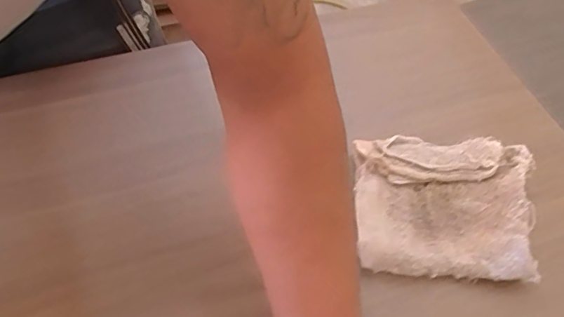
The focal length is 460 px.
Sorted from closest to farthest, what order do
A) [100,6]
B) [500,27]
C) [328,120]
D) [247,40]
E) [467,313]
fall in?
1. [247,40]
2. [328,120]
3. [467,313]
4. [100,6]
5. [500,27]

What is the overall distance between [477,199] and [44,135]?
1.502 feet

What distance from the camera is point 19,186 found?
1.541 ft

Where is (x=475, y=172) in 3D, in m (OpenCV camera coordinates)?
(0.187, 0.014, 0.443)

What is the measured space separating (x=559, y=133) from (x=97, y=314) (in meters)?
0.504

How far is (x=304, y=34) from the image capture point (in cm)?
29.7

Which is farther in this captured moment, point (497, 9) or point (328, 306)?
point (497, 9)

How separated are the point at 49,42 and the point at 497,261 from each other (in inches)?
22.32

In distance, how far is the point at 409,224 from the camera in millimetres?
426

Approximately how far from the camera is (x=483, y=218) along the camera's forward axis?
42.6 centimetres

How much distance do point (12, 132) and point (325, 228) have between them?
0.394m

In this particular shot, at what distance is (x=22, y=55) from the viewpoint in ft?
1.891

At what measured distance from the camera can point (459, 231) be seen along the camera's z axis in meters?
0.422

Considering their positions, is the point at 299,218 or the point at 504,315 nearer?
the point at 299,218

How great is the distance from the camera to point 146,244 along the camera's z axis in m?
0.427

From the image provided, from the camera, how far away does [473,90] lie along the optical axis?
56.1cm

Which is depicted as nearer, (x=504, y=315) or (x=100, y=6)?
(x=504, y=315)

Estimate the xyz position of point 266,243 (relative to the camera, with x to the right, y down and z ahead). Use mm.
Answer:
(-11, 59, 321)

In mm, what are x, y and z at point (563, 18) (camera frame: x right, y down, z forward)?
(415, -206, 679)

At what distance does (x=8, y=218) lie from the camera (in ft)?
1.459

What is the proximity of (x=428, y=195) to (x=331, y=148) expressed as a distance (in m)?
0.172

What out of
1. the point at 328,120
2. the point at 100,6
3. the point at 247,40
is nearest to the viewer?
the point at 247,40

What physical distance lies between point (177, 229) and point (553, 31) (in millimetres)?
598
